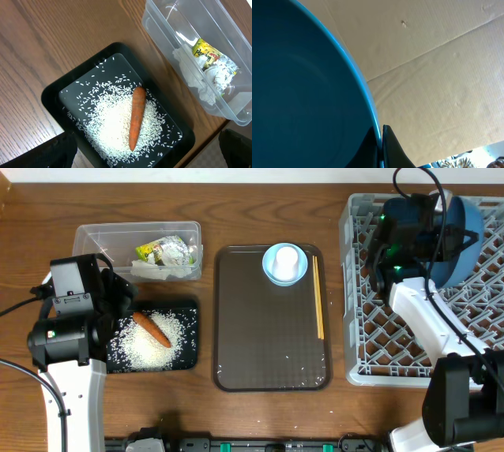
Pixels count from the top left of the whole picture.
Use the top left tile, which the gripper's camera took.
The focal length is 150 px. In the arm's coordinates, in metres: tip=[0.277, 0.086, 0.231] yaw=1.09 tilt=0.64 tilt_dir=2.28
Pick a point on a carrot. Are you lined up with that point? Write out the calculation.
Carrot: pixel (135, 116)
Going straight down, the gripper lands at: (116, 114)
Error right in the image ≈ 0.036 m
Error up in the image ≈ -0.005 m
Image right, in the arm's axes = (cos(yaw), sin(yaw)) = (cos(1.09), sin(1.09)) = (0.462, 0.887)
Image up, in the arm's axes = (-sin(yaw), cos(yaw)) = (-0.887, 0.462)
Move = error right · image right + error up · image up = 0.036 · (0.462, 0.887) + (-0.005) · (-0.887, 0.462) = (0.021, 0.030) m
New position = tip + move = (0.277, 0.086) + (0.021, 0.030) = (0.298, 0.116) m
Distance to move = √(0.021² + 0.030²) = 0.037 m
Lined up (within 0.02 m)? 0.037 ≥ 0.02, so no
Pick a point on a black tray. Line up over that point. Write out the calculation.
Black tray: pixel (52, 93)
Going straight down, the gripper lands at: (116, 114)
Error right in the image ≈ -0.123 m
Error up in the image ≈ 0.039 m
Image right, in the arm's axes = (cos(yaw), sin(yaw)) = (cos(1.09), sin(1.09)) = (0.462, 0.887)
Image up, in the arm's axes = (-sin(yaw), cos(yaw)) = (-0.887, 0.462)
Move = error right · image right + error up · image up = -0.123 · (0.462, 0.887) + 0.039 · (-0.887, 0.462) = (-0.091, -0.091) m
New position = tip + move = (0.277, 0.086) + (-0.091, -0.091) = (0.186, -0.005) m
Distance to move = √((-0.091)² + (-0.091)²) = 0.129 m
Lined up to begin with (within 0.02 m)? 0.129 ≥ 0.02, so no
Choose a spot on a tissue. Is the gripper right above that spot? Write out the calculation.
Tissue: pixel (195, 77)
Going straight down, the gripper lands at: (116, 114)
Error right in the image ≈ 0.146 m
Error up in the image ≈ 0.075 m
Image right, in the arm's axes = (cos(yaw), sin(yaw)) = (cos(1.09), sin(1.09)) = (0.462, 0.887)
Image up, in the arm's axes = (-sin(yaw), cos(yaw)) = (-0.887, 0.462)
Move = error right · image right + error up · image up = 0.146 · (0.462, 0.887) + 0.075 · (-0.887, 0.462) = (0.001, 0.164) m
New position = tip + move = (0.277, 0.086) + (0.001, 0.164) = (0.278, 0.250) m
Distance to move = √(0.001² + 0.164²) = 0.164 m
Lined up (within 0.02 m)? 0.164 ≥ 0.02, so no
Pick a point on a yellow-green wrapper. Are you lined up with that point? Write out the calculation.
Yellow-green wrapper: pixel (209, 49)
Going straight down, the gripper lands at: (116, 114)
Error right in the image ≈ 0.203 m
Error up in the image ≈ 0.148 m
Image right, in the arm's axes = (cos(yaw), sin(yaw)) = (cos(1.09), sin(1.09)) = (0.462, 0.887)
Image up, in the arm's axes = (-sin(yaw), cos(yaw)) = (-0.887, 0.462)
Move = error right · image right + error up · image up = 0.203 · (0.462, 0.887) + 0.148 · (-0.887, 0.462) = (-0.037, 0.248) m
New position = tip + move = (0.277, 0.086) + (-0.037, 0.248) = (0.240, 0.334) m
Distance to move = √((-0.037)² + 0.248²) = 0.251 m
Lined up (within 0.02 m)? 0.251 ≥ 0.02, so no
